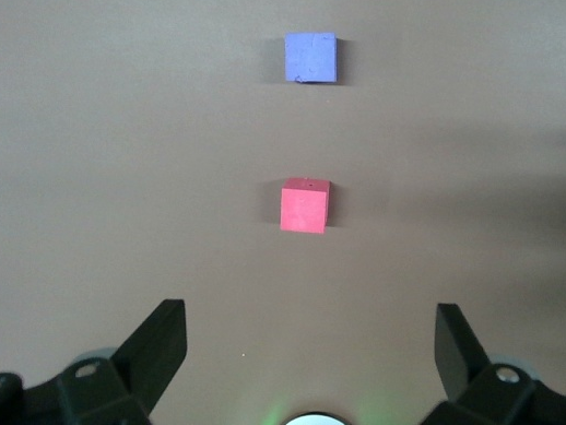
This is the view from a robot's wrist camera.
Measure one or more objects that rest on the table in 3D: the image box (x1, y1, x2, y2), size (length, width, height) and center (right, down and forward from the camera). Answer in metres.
- pink cube: [281, 178, 330, 234], [0.067, 0.063, 0.058], [0.034, -0.014, 0.599] m

